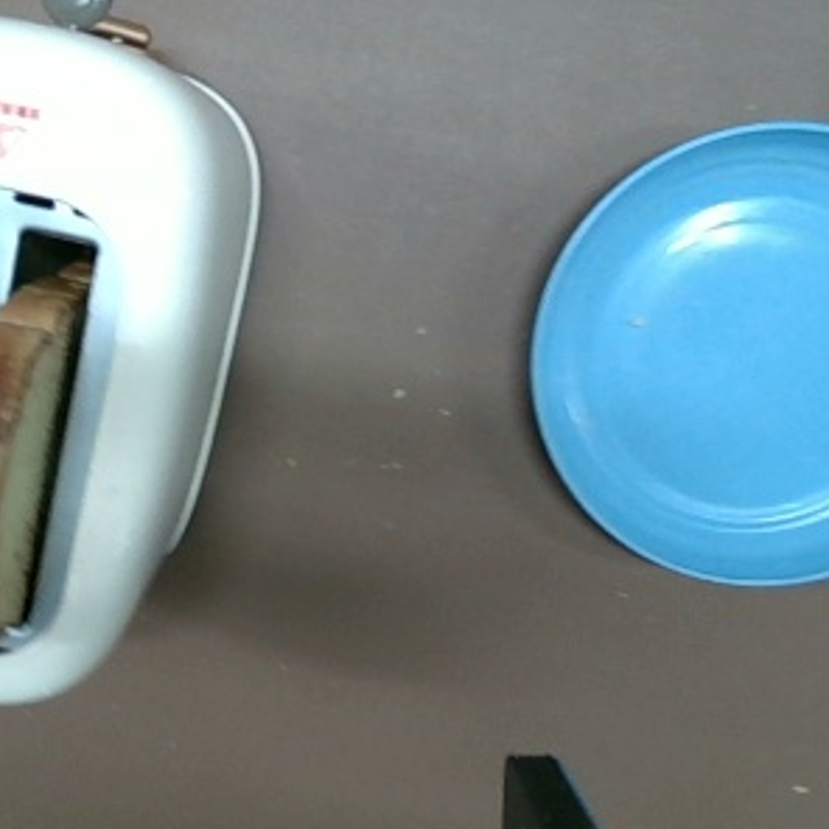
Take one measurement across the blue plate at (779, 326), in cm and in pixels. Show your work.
Physical span ≈ 19.8 cm
Edges: (777, 124), (777, 583)
Span in pixels = 583 - 124 = 459 px
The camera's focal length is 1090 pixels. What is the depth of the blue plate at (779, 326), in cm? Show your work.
Depth = focal length · physical span / span in pixels = 1090 · 19.8 / 459 = 47.0 cm
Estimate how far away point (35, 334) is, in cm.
30.7
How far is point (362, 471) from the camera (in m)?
0.500
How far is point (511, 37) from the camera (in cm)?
46.5
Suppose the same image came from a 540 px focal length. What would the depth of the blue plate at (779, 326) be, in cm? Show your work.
Depth = focal length · physical span / span in pixels = 540 · 19.8 / 459 = 23.3 cm
